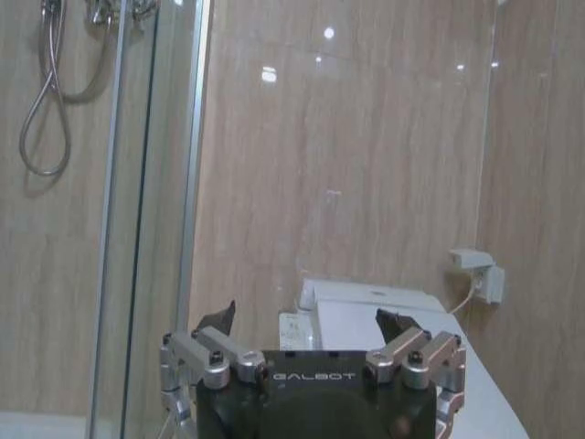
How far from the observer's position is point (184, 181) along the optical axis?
37.37 inches

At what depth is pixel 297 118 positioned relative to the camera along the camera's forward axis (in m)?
1.033

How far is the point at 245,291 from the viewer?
3.224 feet

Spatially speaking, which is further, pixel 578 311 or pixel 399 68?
pixel 399 68

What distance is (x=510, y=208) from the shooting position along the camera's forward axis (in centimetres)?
97.7

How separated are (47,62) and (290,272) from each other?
0.932 meters

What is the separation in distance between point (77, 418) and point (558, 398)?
1435 millimetres

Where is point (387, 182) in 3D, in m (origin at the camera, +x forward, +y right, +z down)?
(1.059, 0.341, -0.111)

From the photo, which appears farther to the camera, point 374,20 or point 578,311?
point 374,20

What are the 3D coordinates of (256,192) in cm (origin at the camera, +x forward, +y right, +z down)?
(101.3, -12.4, -8.0)

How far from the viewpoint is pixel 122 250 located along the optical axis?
1.867 feet

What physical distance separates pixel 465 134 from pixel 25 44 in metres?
1.520

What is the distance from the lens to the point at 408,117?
3.498 ft

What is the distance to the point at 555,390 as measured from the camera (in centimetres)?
77.5

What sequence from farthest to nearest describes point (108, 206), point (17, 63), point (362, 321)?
point (17, 63) > point (362, 321) > point (108, 206)

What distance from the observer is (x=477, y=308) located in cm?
107.4

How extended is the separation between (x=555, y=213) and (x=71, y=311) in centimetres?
150.4

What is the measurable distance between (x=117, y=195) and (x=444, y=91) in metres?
1.085

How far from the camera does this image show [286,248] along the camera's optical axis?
101.0 centimetres

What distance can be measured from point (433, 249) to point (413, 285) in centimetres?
12.4

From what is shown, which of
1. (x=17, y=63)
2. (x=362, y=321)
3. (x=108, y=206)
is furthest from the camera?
(x=17, y=63)

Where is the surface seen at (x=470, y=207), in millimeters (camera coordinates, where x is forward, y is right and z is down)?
(1069, 653, -45)
